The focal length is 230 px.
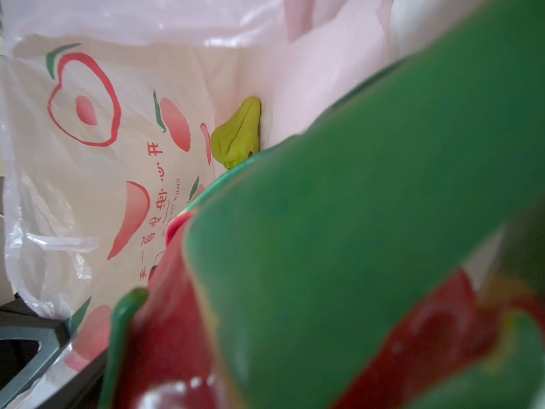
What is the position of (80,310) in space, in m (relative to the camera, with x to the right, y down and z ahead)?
(-0.152, 0.078, 0.176)

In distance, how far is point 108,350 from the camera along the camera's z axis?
0.065 meters

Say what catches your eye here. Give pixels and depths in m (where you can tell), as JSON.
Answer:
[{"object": "dragon fruit", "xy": [371, 230]}, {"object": "pear", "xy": [240, 134], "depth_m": 0.294}, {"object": "bag", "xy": [89, 184]}]

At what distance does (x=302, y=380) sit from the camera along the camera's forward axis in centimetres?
6.4

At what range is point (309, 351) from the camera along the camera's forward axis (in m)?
0.084

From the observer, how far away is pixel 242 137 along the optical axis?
294 millimetres

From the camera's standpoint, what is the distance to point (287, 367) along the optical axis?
7.7 centimetres

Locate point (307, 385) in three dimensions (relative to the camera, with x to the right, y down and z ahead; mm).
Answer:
(9, 45, 62)

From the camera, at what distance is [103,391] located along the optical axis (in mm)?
62

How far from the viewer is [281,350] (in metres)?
0.082

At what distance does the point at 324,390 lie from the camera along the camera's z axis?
0.248 ft
